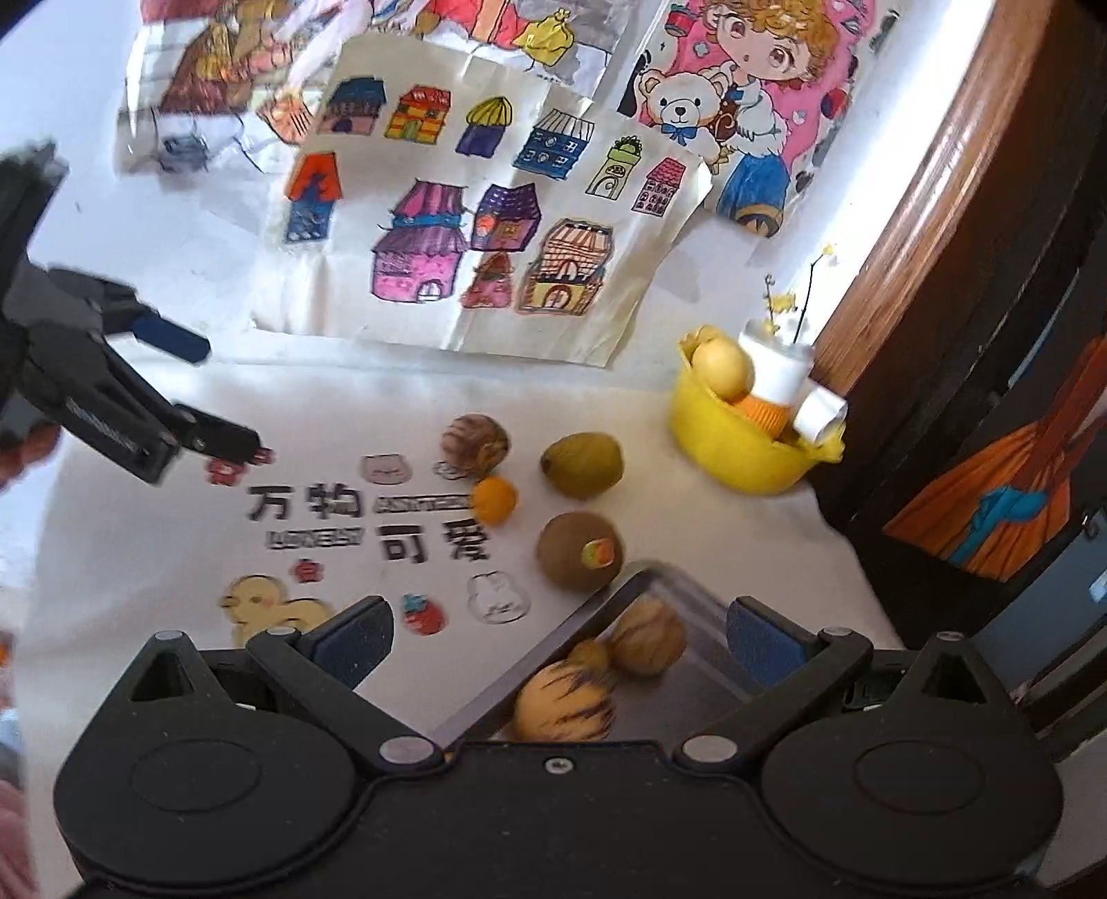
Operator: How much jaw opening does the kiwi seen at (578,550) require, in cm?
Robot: 5.9 centimeters
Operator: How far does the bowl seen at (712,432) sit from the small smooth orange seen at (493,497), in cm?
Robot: 23.7 centimeters
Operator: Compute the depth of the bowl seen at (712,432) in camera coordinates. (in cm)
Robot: 48.7 centimeters
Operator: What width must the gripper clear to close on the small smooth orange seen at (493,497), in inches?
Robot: 1.4 inches
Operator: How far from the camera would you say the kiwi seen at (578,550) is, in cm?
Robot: 33.8 centimeters
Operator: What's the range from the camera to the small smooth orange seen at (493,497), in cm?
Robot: 36.7 centimeters
